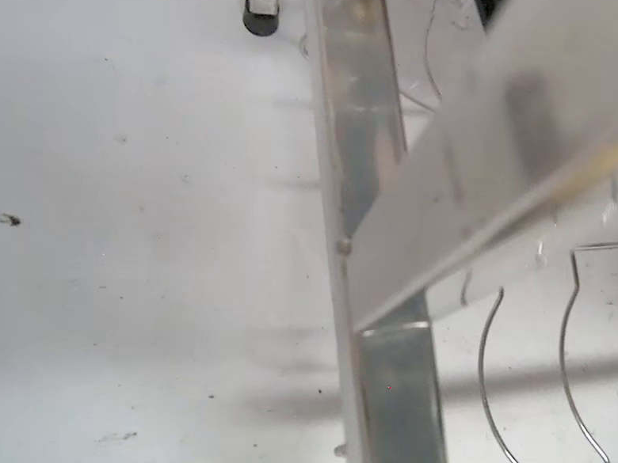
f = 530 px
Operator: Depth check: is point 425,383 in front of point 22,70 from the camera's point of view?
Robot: Yes
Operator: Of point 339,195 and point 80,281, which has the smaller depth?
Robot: Point 339,195
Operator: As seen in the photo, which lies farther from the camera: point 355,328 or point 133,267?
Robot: Point 133,267
